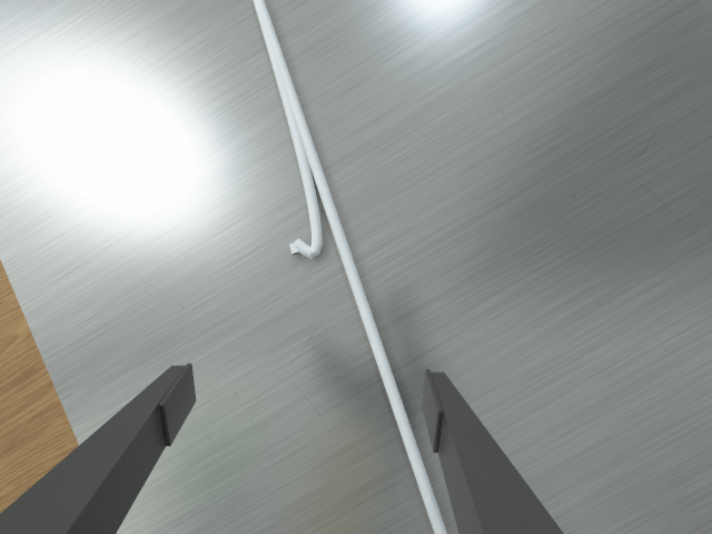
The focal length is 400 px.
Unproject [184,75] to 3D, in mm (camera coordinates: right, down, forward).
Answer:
(-97, -108, 227)

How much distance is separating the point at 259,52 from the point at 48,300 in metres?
0.179

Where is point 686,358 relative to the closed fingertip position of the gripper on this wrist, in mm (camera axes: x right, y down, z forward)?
(162, 9, 72)

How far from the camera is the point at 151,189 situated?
221 mm

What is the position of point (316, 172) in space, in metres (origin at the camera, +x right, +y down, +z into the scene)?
(-0.020, -0.048, 0.206)

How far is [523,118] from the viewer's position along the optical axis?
0.669 feet

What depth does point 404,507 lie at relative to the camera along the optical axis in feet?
0.617

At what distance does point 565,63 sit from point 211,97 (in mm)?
187

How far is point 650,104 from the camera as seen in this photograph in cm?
19.8

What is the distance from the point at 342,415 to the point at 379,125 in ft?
0.487

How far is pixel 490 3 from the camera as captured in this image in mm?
213

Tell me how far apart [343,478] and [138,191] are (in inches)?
7.27

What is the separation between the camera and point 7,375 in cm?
107.1

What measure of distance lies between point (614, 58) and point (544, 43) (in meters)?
0.034

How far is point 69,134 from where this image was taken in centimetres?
23.0

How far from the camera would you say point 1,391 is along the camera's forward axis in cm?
106.8

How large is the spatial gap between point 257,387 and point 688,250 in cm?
21.5

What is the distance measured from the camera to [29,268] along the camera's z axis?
0.730 ft

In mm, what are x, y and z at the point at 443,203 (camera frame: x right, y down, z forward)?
(44, -32, 203)
